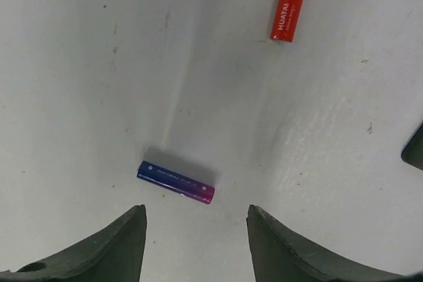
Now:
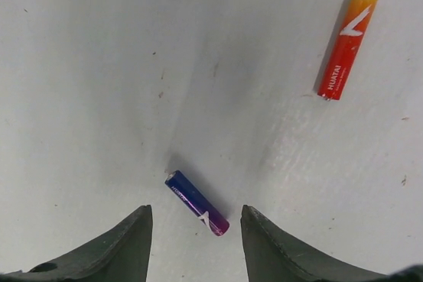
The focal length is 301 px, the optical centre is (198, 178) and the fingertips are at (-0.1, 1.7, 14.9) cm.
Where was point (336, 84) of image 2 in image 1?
[286, 23]
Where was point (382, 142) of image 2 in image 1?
[343, 88]
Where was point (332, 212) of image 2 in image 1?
[298, 167]
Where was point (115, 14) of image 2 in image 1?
out of view
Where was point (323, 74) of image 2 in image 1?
[274, 15]
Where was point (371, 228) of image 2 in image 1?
[341, 182]
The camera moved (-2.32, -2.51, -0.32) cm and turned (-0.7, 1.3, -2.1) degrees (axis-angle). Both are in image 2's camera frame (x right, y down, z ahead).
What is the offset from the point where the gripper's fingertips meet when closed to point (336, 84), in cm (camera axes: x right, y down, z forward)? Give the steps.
Same point in image 1: (286, 23)
Lens distortion: small
Without the rotation = (286, 23) rotated by (0.7, -1.3, 2.1) degrees = (285, 23)
Parallax in y = 23 - 84 = -61 px
Pixels from centre = 23 - 178 = -155 px
Depth = (focal length * move down - pixels from centre * move ahead) / parallax = (301 * (-2.51) - (-155) * (-0.32)) / (-61) = (-755.51 - 49.6) / (-61) = -805.11 / (-61) = 13.2 cm
Right of the camera: about 6.2 cm
Down from the camera: about -4.2 cm
Offset = (right, down, depth) - fingertips = (6.2, -4.2, 13.2) - (-0.1, 1.7, 14.9) = (6.3, -5.9, -1.7) cm
Is that point where the fingertips would close? no
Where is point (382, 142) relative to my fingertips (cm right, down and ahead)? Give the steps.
Same point in image 1: (343, 88)
Lens distortion: small
Without the rotation = (343, 88) rotated by (0.7, -1.3, 2.1) degrees = (338, 90)
Parallax in y = 90 - 142 = -52 px
Pixels from centre = 90 - 178 = -88 px
Depth = (focal length * move down - pixels from centre * move ahead) / parallax = (301 * (-2.51) - (-88) * (-0.32)) / (-52) = (-755.51 - 28.16) / (-52) = -783.67 / (-52) = 15.1 cm
Right of the camera: about 9.4 cm
Down from the camera: about -1.8 cm
Offset = (right, down, depth) - fingertips = (9.4, -1.8, 15.1) - (-0.1, 1.7, 14.9) = (9.5, -3.5, 0.2) cm
Is that point where the fingertips would close? no
